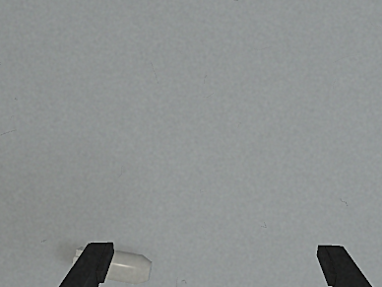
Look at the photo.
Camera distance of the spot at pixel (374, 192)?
8.2 inches
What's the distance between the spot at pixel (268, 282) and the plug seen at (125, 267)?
3.1 inches
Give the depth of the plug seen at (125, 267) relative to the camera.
8.2 inches
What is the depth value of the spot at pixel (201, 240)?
8.5 inches
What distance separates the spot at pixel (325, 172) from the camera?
8.3 inches
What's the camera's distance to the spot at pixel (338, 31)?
8.3 inches
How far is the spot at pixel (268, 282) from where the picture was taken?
8.4 inches
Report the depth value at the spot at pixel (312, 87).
8.4 inches
